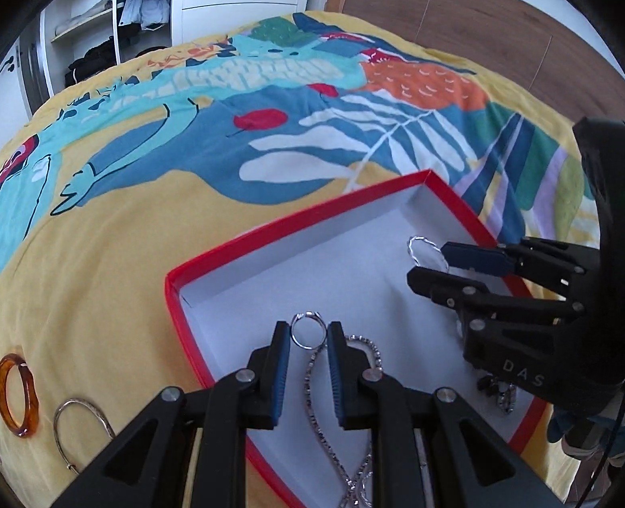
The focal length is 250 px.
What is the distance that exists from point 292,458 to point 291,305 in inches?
3.50

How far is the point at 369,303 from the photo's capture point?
15.0 centimetres

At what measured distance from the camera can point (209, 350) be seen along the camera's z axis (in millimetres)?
114

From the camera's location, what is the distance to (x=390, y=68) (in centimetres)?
38.4

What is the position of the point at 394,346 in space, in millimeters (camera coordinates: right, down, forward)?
(50, 56, 138)

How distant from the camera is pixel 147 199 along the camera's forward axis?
0.159 m

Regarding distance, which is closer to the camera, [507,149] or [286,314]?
[286,314]

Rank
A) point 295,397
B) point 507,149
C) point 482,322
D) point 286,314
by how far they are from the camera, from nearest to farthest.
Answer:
point 482,322 < point 295,397 < point 286,314 < point 507,149

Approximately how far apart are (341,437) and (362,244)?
0.126 metres

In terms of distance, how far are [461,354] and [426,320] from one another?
39 millimetres

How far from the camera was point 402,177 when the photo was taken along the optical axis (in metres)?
0.168

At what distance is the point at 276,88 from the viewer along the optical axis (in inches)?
11.63

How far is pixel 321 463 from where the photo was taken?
95 mm

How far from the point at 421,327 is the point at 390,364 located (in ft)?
0.115

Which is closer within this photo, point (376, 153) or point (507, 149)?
point (376, 153)

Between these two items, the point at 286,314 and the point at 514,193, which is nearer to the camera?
the point at 286,314

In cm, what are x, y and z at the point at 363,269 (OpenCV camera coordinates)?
(3.4, 1.0, 16.2)

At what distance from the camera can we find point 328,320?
0.140 meters

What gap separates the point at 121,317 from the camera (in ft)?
0.379

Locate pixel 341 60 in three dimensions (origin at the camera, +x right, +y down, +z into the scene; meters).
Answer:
(0.064, -0.426, 0.417)

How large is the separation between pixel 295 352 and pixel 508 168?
1.236ft

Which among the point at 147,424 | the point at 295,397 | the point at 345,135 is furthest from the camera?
the point at 345,135

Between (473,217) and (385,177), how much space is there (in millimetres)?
91
